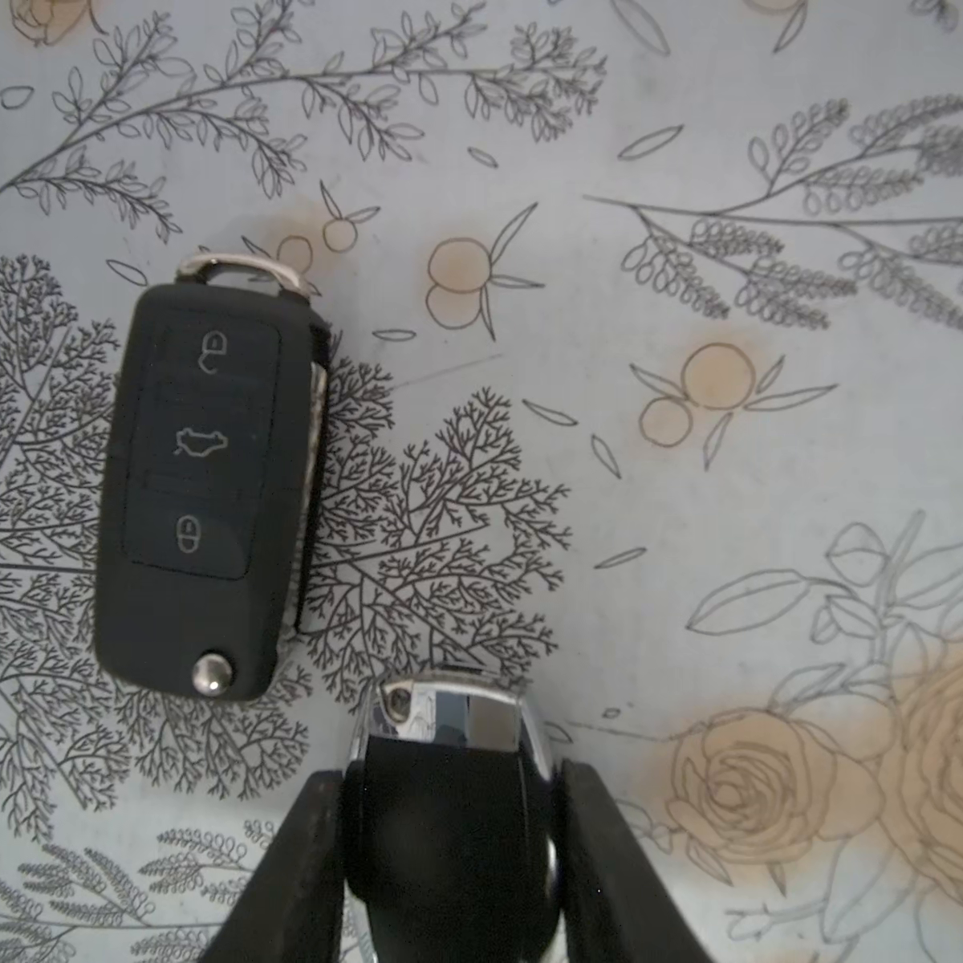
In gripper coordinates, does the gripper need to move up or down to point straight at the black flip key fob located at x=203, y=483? up
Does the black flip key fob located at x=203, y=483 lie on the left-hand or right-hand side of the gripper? left
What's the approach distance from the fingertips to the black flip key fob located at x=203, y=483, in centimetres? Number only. 1.3
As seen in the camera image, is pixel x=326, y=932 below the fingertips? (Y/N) Y.
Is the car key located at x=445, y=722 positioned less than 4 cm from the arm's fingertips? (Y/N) Y.
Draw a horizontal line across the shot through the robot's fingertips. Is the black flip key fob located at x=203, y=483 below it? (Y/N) N.
